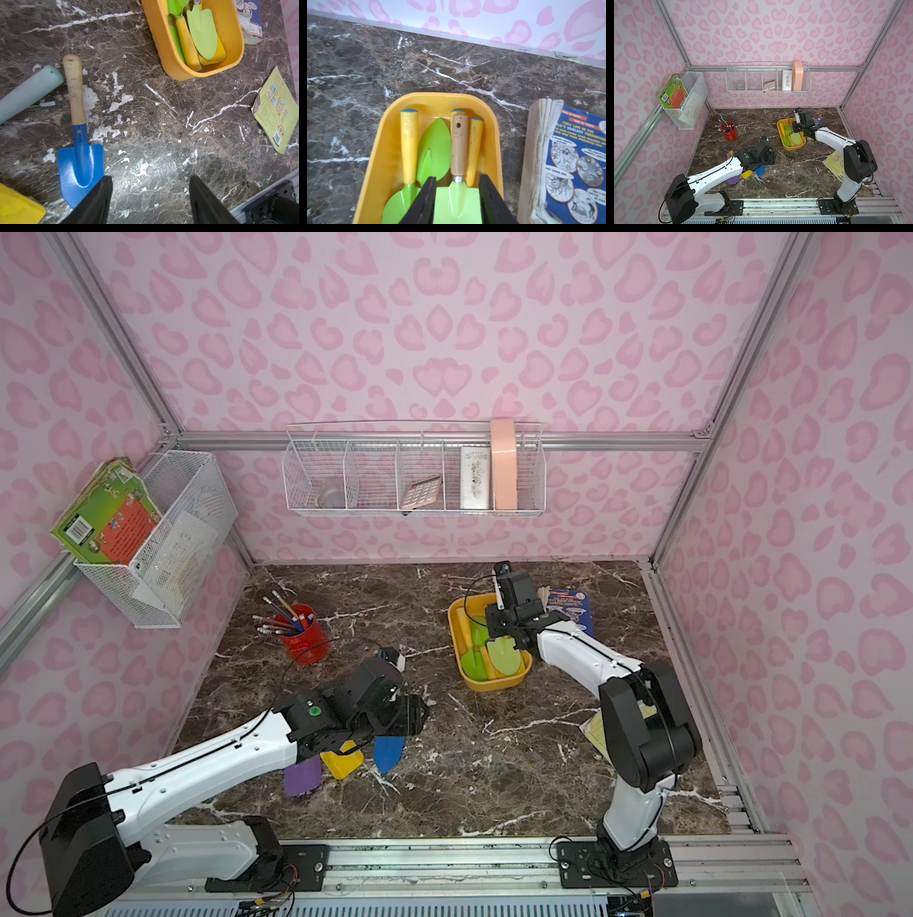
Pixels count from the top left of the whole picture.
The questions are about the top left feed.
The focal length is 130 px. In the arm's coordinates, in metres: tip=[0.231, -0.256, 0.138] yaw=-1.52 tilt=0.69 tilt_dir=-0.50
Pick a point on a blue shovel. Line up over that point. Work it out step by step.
Blue shovel: pixel (78, 136)
Spot straight below the gripper: (120, 151)
Gap right in the image ≈ -0.062 m
Gap up in the image ≈ 0.027 m
Image right, in the arm's axes = (cos(yaw), sin(yaw)) = (cos(-1.52), sin(-1.52)) = (0.051, -0.999)
Image up, in the arm's axes = (-sin(yaw), cos(yaw)) = (0.999, 0.051)
Move = gap right × image right + gap up × image up = -0.062 × (0.051, -0.999) + 0.027 × (0.999, 0.051) = (0.024, 0.063) m
Goal = tip + move = (0.231, -0.256) + (0.024, 0.063) = (0.255, -0.193) m
Length of the move = √(0.024² + 0.063²) = 0.067 m
Lined up before the move (within 0.02 m)? 0.067 ≥ 0.02, so no
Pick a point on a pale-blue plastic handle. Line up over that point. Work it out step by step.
Pale-blue plastic handle: pixel (20, 99)
Spot straight below the gripper: (120, 151)
Gap right in the image ≈ -0.125 m
Gap up in the image ≈ 0.070 m
Image right, in the arm's axes = (cos(yaw), sin(yaw)) = (cos(-1.52), sin(-1.52)) = (0.051, -0.999)
Image up, in the arm's axes = (-sin(yaw), cos(yaw)) = (0.999, 0.051)
Move = gap right × image right + gap up × image up = -0.125 × (0.051, -0.999) + 0.070 × (0.999, 0.051) = (0.064, 0.128) m
Goal = tip + move = (0.231, -0.256) + (0.064, 0.128) = (0.295, -0.128) m
Length of the move = √(0.064² + 0.128²) = 0.143 m
Lined up before the move (within 0.02 m)? 0.143 ≥ 0.02, so no
